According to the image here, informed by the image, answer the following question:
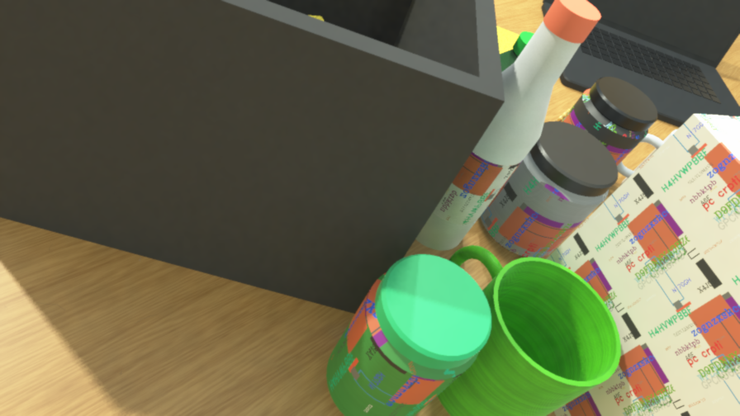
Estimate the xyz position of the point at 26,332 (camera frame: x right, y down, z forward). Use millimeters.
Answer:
(-214, 77, 322)

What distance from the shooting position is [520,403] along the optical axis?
32.8cm

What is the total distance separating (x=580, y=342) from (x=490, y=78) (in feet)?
0.70

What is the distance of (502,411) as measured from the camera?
13.45 inches

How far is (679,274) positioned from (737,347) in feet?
0.16

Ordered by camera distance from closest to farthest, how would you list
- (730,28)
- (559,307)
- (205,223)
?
(205,223) < (559,307) < (730,28)

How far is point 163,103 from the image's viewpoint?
0.27 m

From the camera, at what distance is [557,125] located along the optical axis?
468mm

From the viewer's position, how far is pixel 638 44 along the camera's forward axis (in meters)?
0.91

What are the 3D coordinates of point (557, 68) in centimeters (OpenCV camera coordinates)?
(12.5, -9.3, 34.5)

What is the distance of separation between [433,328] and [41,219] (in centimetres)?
28.0

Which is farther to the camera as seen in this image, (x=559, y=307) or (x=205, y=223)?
(x=559, y=307)

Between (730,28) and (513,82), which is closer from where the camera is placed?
(513,82)

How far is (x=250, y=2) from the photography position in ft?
0.76

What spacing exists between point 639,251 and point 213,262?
289 millimetres

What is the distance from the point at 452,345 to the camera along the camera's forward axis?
274 mm

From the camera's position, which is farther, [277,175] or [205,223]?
[205,223]

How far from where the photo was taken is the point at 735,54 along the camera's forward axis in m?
1.09

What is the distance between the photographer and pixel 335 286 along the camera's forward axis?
14.95 inches

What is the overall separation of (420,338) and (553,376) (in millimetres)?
90

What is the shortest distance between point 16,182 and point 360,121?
234mm

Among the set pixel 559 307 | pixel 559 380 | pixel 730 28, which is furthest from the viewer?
pixel 730 28

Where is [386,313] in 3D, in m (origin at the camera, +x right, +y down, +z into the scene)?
(0.009, 0.056, 0.276)
